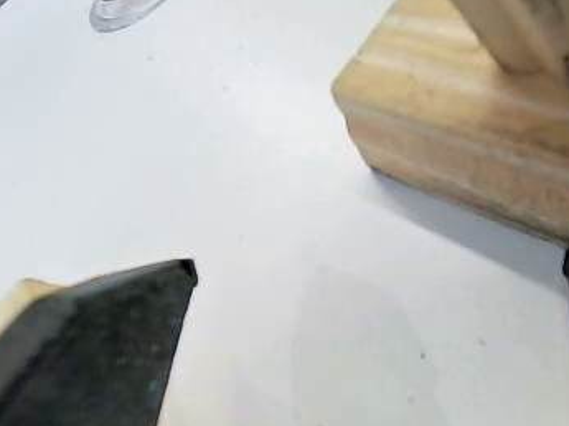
In three-dimensional space, how far apart are pixel <452, 126> and pixel <558, 192> (centimetres)? Format: JSON -> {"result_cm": 2.3}
State how much farther from the camera pixel <317, 279> is than pixel <127, 329>. Give it in centimetres. Format: JSON -> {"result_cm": 5.5}
What is the depth value of pixel <436, 104> (centimetres)? Format: JSON -> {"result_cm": 10.0}
How far away does pixel <452, 126> sit from the point where this was shot (centimetres)? Format: JSON -> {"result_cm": 9.5}
In terms of depth, which comes first from the camera: pixel <510, 81> or pixel <423, 240>? Format: JSON -> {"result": "pixel <510, 81>"}
From this vantage point, how far off is pixel <558, 192> (centimetres)? Format: JSON -> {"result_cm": 8.4}
Work out how far pixel <510, 81> is from pixel <127, 329>. Give it in centimetres. Format: JSON -> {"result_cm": 8.0}
